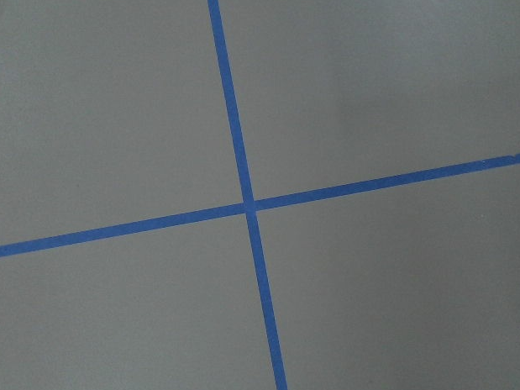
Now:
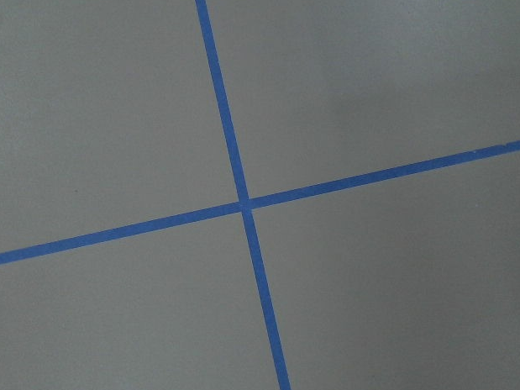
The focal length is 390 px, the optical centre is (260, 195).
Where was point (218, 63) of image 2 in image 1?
[228, 59]
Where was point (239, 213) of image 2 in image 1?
[243, 215]
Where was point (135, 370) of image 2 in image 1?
[133, 367]
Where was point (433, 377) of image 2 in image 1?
[429, 385]
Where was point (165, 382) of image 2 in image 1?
[163, 380]
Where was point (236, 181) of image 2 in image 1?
[241, 182]
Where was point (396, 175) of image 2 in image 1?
[403, 182]
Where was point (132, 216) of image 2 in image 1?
[134, 213]
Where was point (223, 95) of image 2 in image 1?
[232, 93]
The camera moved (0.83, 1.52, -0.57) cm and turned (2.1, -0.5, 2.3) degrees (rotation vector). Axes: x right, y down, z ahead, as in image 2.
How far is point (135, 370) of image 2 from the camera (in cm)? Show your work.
Match in image 1: (133, 367)
Lens distortion: small
Corrected for the turn = (133, 367) rotated by (-2.1, 0.5, -2.3) degrees = (142, 389)
Disparity in y = 389 - 370 = 19 px
Pixels from centre = 389 - 195 = 194 px
Depth = (focal length * move down - pixels from centre * move ahead) / disparity = (390 * 1.52 - 194 * (-0.57)) / 19 = (592.8 - (-110.58)) / 19 = 703.38 / 19 = 37.0 cm
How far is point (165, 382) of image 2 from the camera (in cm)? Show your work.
Match in image 1: (163, 380)
Lens distortion: small
Corrected for the turn = (163, 380) rotated by (-2.1, 0.5, -2.3) degrees = (173, 401)
Disparity in y = 401 - 382 = 19 px
Pixels from centre = 401 - 195 = 206 px
Depth = (focal length * move down - pixels from centre * move ahead) / disparity = (390 * 1.52 - 206 * (-0.57)) / 19 = (592.8 - (-117.42)) / 19 = 710.22 / 19 = 37.4 cm
